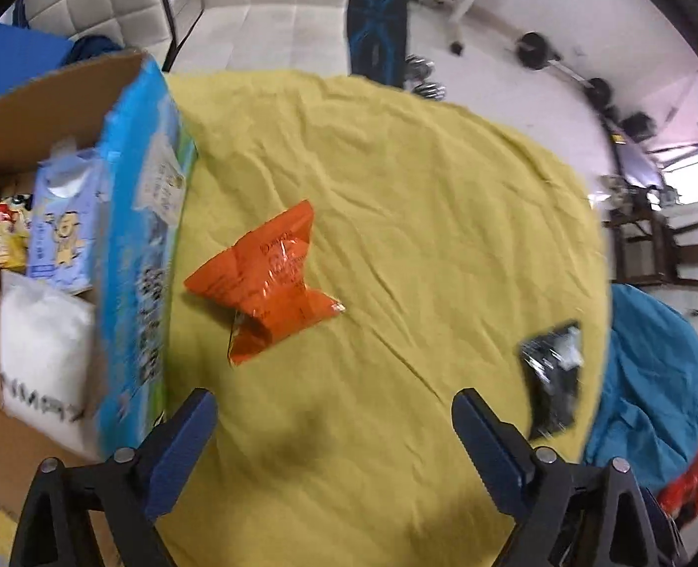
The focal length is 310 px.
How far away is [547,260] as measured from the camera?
247mm

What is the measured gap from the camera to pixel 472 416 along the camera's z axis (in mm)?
88

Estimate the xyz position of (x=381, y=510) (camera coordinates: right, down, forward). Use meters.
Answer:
(0.030, 0.185, 0.199)

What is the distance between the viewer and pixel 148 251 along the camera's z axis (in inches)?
4.97

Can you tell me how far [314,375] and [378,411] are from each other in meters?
0.055

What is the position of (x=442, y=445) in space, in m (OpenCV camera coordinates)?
(0.078, 0.129, 0.214)

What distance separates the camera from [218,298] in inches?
6.26

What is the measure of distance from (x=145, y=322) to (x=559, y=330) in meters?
0.333

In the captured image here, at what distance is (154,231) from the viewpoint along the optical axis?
0.429 ft

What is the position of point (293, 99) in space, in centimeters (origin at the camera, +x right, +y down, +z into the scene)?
(-4.2, -14.6, 20.6)

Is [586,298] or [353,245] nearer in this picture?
[353,245]

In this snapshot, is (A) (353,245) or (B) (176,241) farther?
(A) (353,245)

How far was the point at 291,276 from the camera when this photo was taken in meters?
0.165

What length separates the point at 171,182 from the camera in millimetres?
142

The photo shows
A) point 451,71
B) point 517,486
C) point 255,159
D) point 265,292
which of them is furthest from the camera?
point 451,71

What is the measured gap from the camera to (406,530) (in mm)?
203

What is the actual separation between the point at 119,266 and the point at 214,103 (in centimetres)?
16.4

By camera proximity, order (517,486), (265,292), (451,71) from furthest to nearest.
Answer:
(451,71) > (265,292) > (517,486)

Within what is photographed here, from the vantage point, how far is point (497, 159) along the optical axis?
0.246 meters

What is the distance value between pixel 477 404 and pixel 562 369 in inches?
8.89

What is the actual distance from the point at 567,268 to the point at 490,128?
15.9 centimetres

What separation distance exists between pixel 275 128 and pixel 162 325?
0.158m

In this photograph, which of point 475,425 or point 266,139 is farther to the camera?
point 266,139
